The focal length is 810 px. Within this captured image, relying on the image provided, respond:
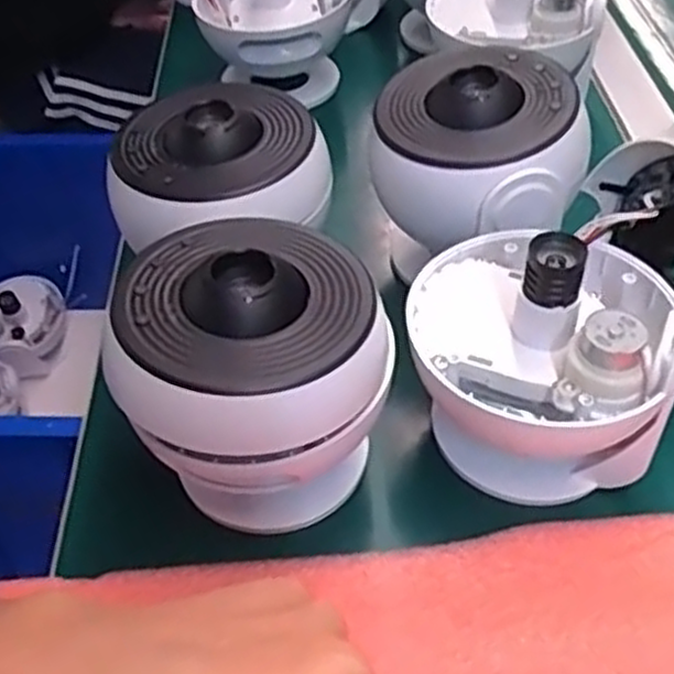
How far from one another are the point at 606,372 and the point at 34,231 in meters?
0.821

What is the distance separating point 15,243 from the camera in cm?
98.6

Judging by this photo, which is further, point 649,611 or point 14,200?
point 14,200

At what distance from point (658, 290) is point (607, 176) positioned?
3.42 inches

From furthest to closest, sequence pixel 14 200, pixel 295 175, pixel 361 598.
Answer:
pixel 14 200, pixel 295 175, pixel 361 598

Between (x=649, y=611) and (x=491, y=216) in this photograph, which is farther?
(x=491, y=216)

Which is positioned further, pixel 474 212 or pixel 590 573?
pixel 474 212

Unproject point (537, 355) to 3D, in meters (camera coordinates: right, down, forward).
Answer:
(0.088, 0.008, 0.357)

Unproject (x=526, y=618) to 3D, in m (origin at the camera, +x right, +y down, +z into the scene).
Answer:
(0.077, 0.114, 0.334)

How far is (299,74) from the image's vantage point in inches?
23.83

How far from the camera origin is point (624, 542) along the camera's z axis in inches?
13.97

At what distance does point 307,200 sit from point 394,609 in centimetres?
19.8

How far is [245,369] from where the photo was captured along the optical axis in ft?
0.971

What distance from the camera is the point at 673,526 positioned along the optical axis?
14.03 inches

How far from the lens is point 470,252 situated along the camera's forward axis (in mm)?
394

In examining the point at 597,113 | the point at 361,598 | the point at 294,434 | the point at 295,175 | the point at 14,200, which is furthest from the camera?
the point at 14,200

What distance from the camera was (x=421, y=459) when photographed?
40.7 centimetres

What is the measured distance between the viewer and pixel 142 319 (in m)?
0.314

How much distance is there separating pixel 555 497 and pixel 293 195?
19.1 centimetres

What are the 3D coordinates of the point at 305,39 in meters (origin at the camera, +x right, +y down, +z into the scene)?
(-0.022, -0.210, 0.568)

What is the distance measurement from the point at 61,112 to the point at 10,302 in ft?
0.786

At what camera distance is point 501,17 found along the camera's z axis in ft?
1.827

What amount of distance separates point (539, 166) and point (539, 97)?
0.149 ft
